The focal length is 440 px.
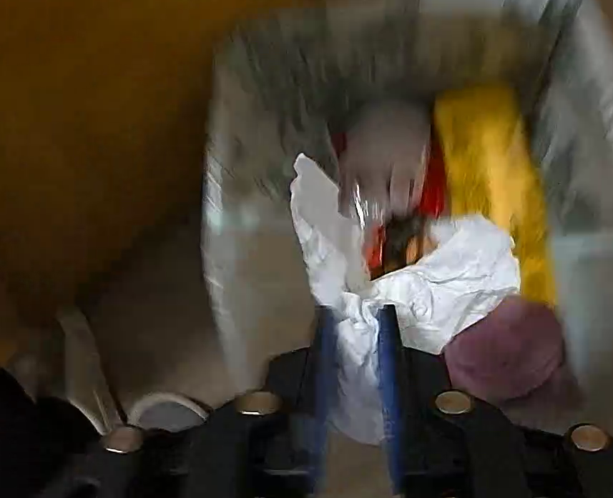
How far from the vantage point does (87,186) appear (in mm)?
290

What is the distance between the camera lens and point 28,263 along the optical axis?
1.091 feet

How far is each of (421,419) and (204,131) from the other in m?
0.278

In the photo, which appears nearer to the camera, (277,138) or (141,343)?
(277,138)

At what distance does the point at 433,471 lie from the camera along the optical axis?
2.48 inches

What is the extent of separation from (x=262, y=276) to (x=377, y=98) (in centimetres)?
16.3

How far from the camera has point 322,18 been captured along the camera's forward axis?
210 millimetres

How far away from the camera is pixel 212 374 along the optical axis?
408 millimetres

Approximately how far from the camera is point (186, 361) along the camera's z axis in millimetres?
418

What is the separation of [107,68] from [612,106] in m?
0.250

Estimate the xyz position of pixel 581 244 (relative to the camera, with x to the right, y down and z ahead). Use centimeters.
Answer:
(15.3, 0.0, 21.2)

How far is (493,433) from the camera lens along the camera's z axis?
0.211 ft

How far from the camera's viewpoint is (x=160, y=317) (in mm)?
429

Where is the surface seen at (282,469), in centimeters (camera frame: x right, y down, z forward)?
(-0.5, 3.7, 6.7)

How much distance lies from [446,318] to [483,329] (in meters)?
0.118

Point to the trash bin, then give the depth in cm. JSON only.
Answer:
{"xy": [603, 249], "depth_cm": 18.6}

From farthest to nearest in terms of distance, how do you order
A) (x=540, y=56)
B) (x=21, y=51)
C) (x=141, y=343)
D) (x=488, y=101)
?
(x=141, y=343), (x=488, y=101), (x=540, y=56), (x=21, y=51)

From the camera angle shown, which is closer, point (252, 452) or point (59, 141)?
point (252, 452)
